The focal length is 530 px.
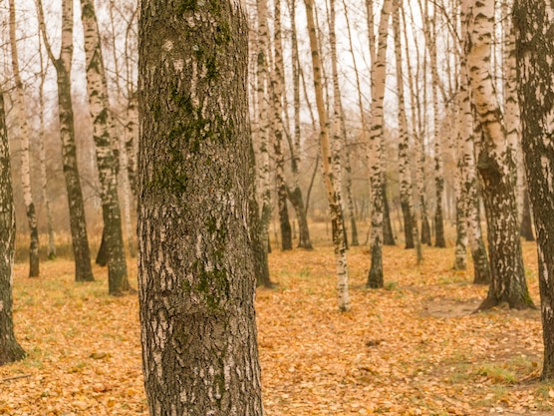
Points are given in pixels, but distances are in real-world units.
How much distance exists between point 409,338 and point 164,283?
699 cm

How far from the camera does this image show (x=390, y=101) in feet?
128

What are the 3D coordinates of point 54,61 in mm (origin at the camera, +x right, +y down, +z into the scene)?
(-6136, -4038, 14644)

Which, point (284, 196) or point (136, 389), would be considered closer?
point (136, 389)

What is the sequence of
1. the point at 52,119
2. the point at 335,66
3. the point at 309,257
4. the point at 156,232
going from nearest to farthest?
the point at 156,232 → the point at 335,66 → the point at 309,257 → the point at 52,119

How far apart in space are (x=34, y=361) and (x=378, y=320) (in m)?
6.03

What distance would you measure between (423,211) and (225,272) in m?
23.5

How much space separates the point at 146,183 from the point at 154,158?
0.44ft

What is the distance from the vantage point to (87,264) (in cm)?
1518

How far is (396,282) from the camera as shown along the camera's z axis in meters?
13.6

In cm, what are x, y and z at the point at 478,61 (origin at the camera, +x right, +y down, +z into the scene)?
(346, -251, 895)

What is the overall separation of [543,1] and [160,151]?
454 cm

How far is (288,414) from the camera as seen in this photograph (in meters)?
5.55

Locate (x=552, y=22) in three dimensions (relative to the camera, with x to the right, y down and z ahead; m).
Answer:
(2.77, -1.86, 5.23)

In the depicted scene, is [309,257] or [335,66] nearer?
[335,66]

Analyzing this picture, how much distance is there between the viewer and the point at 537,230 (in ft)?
17.9

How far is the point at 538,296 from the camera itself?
10.7 m

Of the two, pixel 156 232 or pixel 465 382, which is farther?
pixel 465 382

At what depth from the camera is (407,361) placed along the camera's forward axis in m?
7.41

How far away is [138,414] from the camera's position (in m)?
5.48

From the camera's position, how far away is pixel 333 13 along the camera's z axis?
52.7 feet

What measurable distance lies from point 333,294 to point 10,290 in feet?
25.0

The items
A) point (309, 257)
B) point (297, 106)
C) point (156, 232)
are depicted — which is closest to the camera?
point (156, 232)
